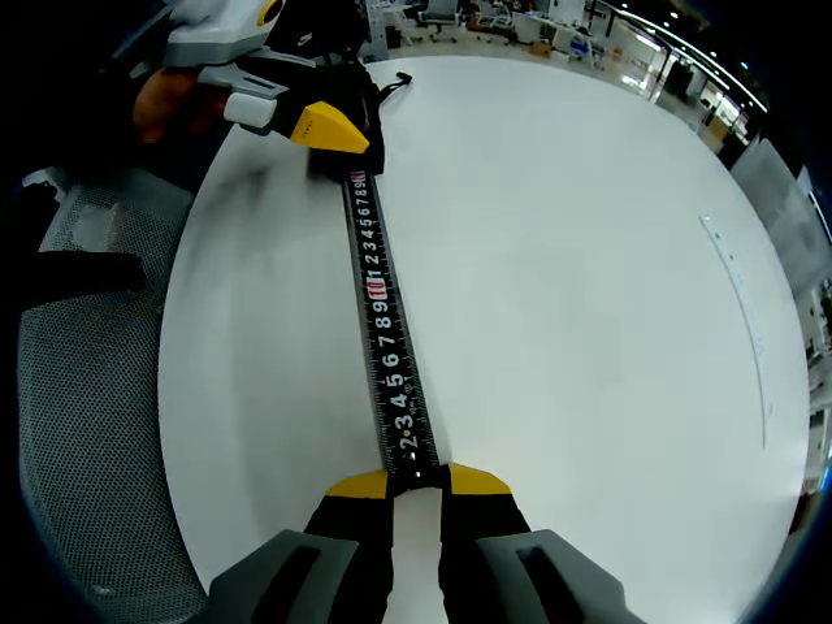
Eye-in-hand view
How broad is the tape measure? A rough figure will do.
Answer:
21 millimeters
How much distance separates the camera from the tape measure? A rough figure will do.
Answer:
114 millimeters
